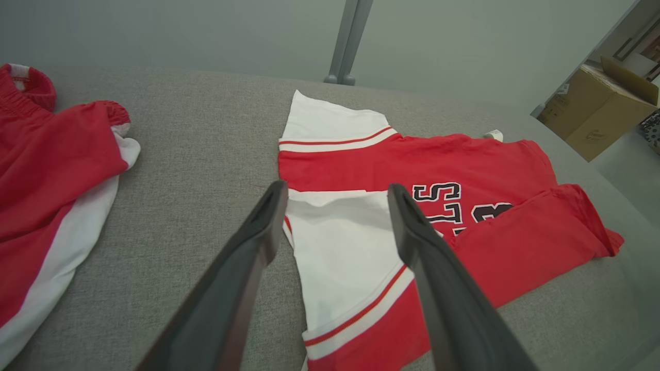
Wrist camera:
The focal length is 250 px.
Prompt: Depth comparison between the brown cardboard box seen at x=597, y=111 and the spot at x=124, y=203: which is farther?
Response: The brown cardboard box seen at x=597, y=111

Prompt: Estimate how far from the lens the spot at x=363, y=182 is.
Response: 25.9 centimetres

Prompt: Relative to the camera, is the spot at x=292, y=27 nearer than the spot at x=271, y=310?
Response: No

Prompt: What's farther from the viewpoint: the spot at x=370, y=124 or the spot at x=388, y=283?
Response: The spot at x=370, y=124

Prompt: the depth at the spot at x=300, y=134?
Response: 28.6 centimetres

Prompt: How far does the brown cardboard box seen at x=597, y=111 sit from the spot at x=271, y=310?
Response: 127.4 centimetres

Prompt: What is the direct line distance between the spot at x=124, y=203 and the spot at x=363, y=182?
Response: 20.6 centimetres

